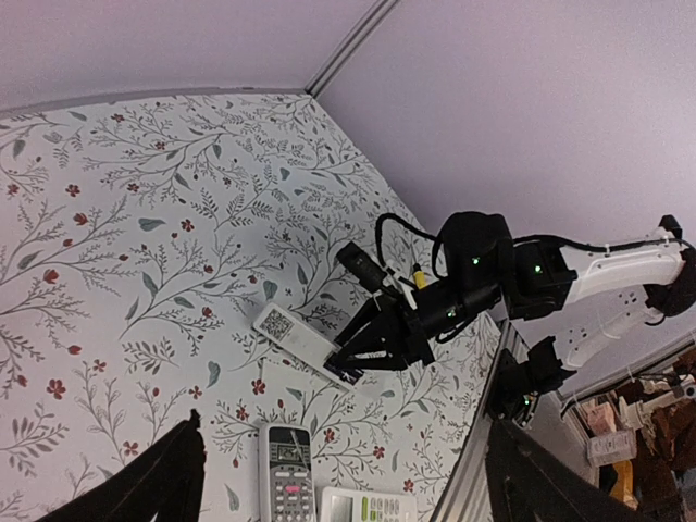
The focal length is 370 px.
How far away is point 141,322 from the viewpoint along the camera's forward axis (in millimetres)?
312

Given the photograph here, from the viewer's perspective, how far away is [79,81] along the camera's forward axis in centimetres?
37.5

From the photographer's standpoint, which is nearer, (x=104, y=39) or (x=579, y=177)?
(x=104, y=39)

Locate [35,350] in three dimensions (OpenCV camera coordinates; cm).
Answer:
(-25.9, 7.9, 22.9)

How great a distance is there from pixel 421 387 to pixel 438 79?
2.011ft

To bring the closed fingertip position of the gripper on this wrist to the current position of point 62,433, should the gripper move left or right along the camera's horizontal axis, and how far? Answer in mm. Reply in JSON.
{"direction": "left", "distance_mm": 223}

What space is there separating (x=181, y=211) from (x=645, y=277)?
56.2 cm

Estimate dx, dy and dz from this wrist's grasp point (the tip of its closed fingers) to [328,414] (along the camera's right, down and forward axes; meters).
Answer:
(-0.018, 0.126, 0.296)

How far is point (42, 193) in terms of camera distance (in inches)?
11.73

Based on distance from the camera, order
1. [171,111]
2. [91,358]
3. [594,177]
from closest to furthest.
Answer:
[91,358] < [171,111] < [594,177]

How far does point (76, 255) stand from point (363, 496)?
380 millimetres

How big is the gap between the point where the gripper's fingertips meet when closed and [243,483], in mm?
265

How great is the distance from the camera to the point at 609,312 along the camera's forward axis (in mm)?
469

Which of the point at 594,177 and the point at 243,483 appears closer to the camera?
the point at 243,483

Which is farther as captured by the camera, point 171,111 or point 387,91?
point 387,91

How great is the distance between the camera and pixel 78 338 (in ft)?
0.862

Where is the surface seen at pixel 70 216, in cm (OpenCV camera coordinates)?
(-28.2, -4.0, 30.9)

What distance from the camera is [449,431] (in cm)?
49.4

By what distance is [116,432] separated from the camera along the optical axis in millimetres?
243

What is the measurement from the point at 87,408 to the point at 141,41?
45.8 cm

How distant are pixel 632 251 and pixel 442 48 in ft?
1.887

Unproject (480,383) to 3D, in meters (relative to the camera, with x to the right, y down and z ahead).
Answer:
(0.244, 0.228, 0.611)

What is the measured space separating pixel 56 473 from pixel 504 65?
2.947ft

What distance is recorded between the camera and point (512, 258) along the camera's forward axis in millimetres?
343

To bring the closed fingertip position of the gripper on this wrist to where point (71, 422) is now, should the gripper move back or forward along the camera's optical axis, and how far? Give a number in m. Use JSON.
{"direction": "forward", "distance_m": 0.128}

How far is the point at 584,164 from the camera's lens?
2.045ft

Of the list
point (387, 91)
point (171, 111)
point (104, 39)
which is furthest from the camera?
point (387, 91)
